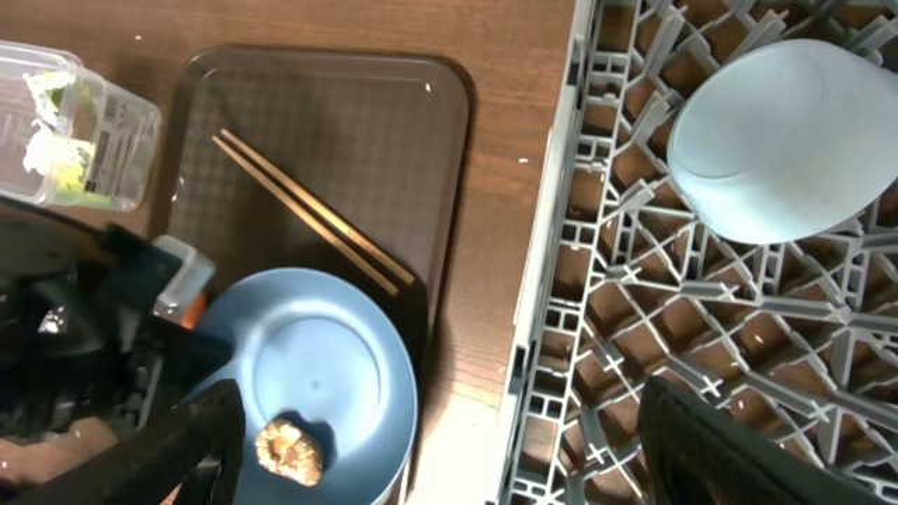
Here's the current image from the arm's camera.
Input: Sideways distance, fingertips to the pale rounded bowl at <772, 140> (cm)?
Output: Probably 18 cm to the right.
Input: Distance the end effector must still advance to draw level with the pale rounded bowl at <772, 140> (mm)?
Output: Around 176 mm forward.
